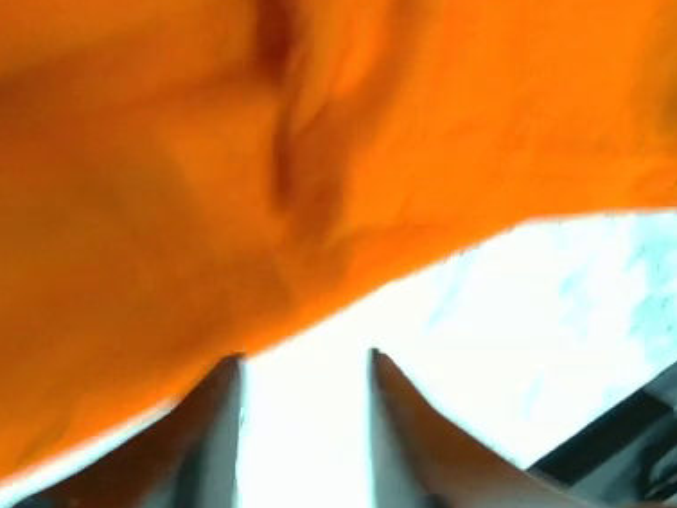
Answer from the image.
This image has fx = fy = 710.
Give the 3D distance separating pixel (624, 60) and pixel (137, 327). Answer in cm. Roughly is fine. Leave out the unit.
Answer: 15
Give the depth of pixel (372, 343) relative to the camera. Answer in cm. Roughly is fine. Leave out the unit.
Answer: 21
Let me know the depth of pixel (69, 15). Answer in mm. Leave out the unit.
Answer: 113
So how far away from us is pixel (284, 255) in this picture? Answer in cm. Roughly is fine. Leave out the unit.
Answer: 16
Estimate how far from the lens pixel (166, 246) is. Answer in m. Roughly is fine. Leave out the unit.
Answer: 0.14
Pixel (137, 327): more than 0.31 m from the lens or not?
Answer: No.
